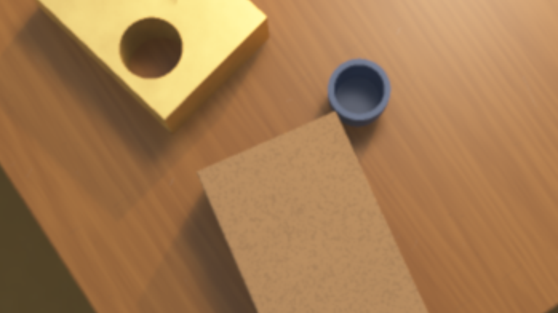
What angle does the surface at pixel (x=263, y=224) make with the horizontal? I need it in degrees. 0
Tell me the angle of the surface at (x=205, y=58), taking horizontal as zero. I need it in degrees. 0
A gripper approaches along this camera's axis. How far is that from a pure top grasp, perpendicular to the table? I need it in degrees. 11
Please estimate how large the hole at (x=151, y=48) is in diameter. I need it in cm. 5.0
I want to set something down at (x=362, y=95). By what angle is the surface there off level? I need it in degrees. 0
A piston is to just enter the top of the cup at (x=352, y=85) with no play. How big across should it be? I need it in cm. 4.0
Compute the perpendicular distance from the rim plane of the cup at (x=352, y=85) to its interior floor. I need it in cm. 3.4
